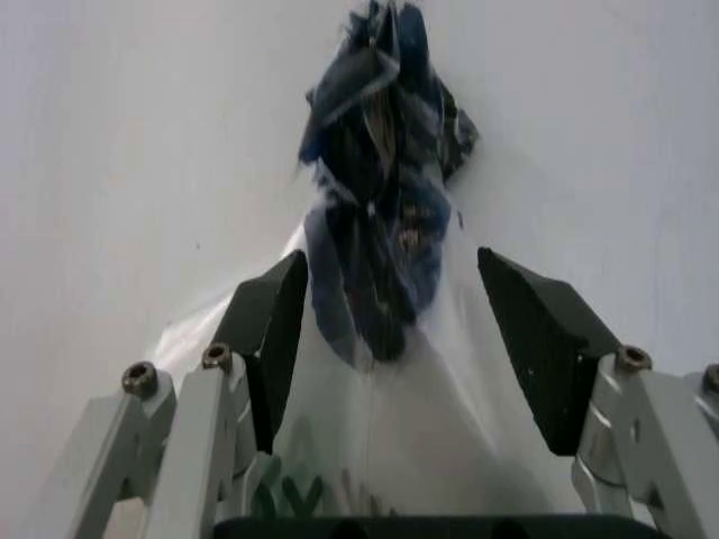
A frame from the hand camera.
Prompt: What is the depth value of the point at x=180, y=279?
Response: Along the camera's viewing axis, the point at x=180, y=279 is 24.0 centimetres out.

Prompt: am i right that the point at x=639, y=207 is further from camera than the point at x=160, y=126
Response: No

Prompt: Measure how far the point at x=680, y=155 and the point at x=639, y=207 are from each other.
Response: Measured point to point, the point at x=680, y=155 and the point at x=639, y=207 are 2.1 centimetres apart.

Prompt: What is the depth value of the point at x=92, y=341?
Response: Along the camera's viewing axis, the point at x=92, y=341 is 27.0 centimetres out.

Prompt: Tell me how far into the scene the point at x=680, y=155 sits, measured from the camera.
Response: The point at x=680, y=155 has a depth from the camera of 14.6 centimetres.

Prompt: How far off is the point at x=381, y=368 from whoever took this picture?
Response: The photo places the point at x=381, y=368 at a depth of 15.3 centimetres.

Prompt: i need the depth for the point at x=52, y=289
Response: Seen from the camera, the point at x=52, y=289 lies at a depth of 28.9 centimetres.

